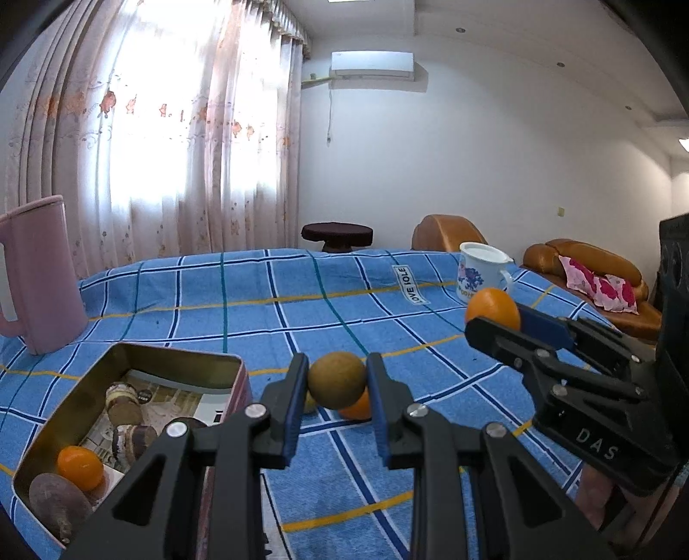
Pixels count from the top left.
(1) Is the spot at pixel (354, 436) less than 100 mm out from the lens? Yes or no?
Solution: no
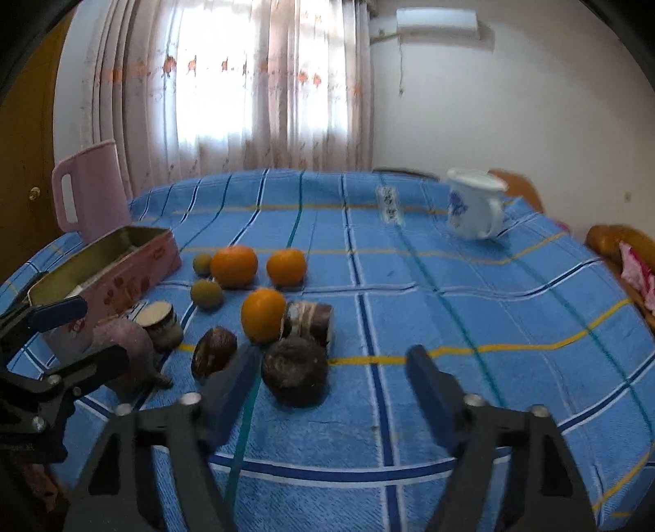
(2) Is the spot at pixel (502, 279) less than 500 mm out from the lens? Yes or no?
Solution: yes
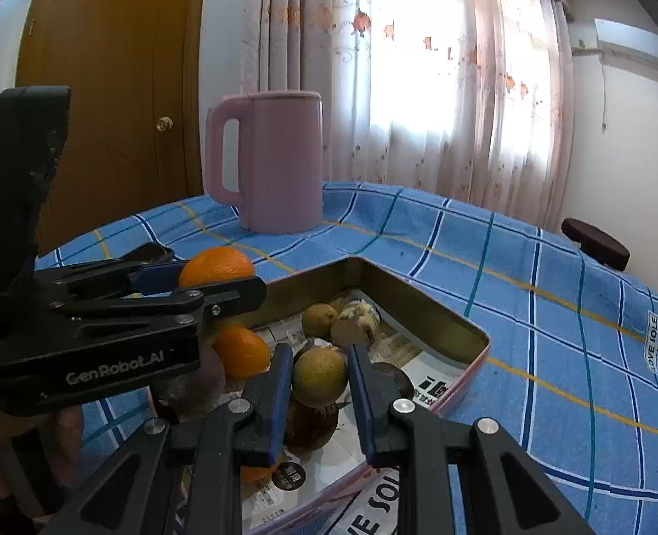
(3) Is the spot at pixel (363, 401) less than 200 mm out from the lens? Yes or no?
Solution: yes
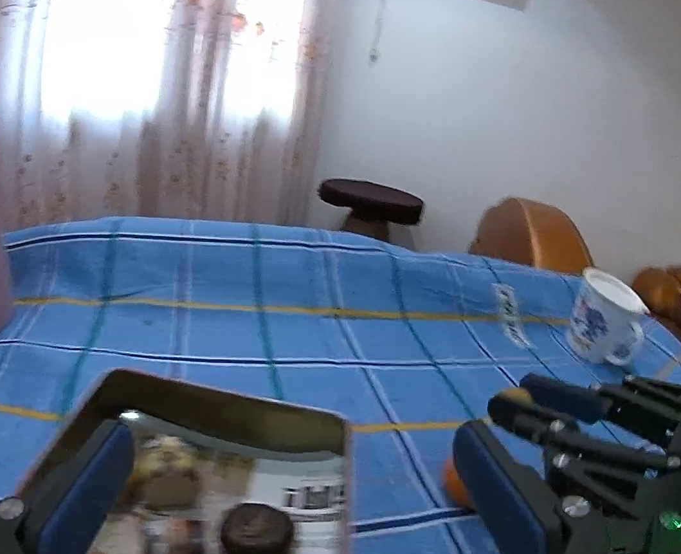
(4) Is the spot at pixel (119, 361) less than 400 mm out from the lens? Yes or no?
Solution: yes
